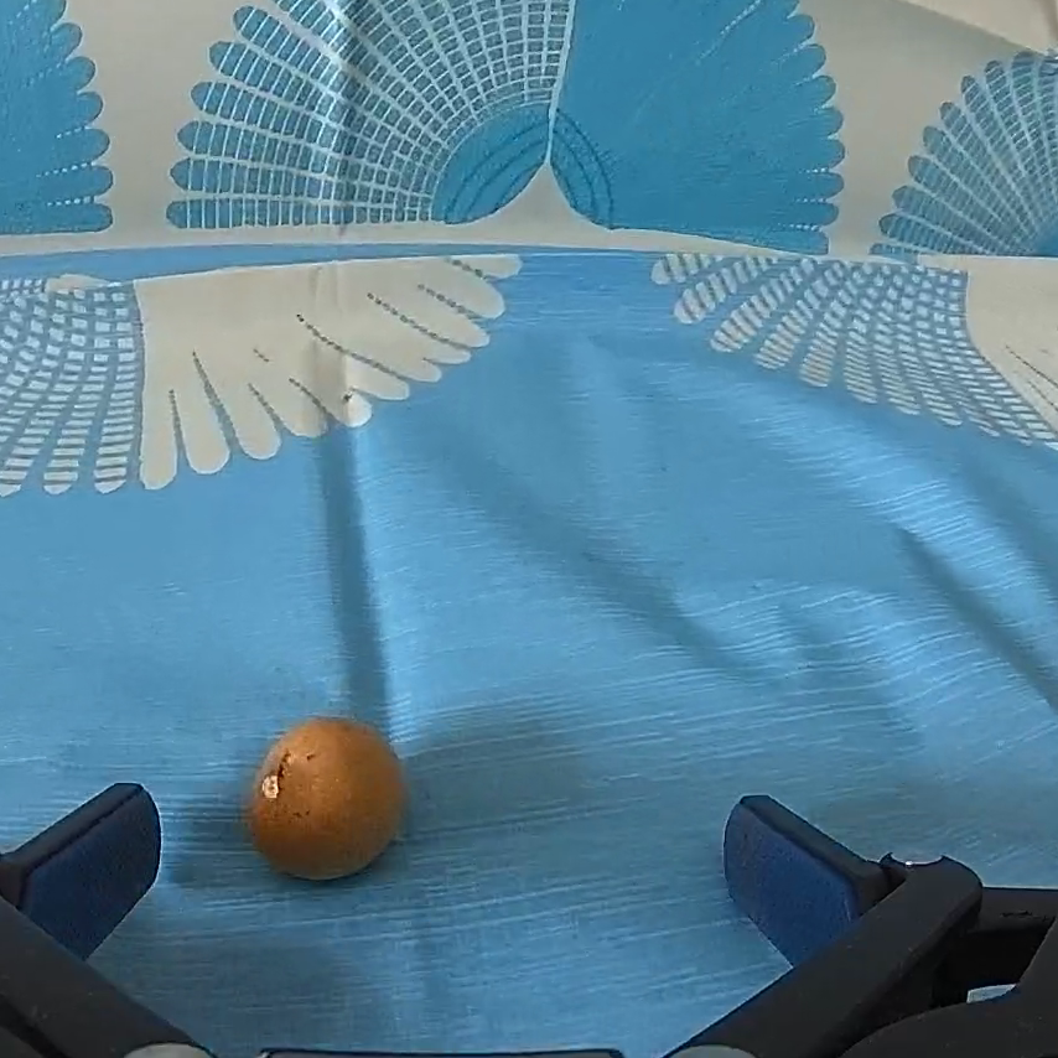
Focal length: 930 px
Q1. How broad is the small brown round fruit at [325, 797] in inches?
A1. 1.0

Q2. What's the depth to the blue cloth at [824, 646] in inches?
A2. 7.7

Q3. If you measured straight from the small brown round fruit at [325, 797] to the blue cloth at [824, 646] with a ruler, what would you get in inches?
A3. 4.6

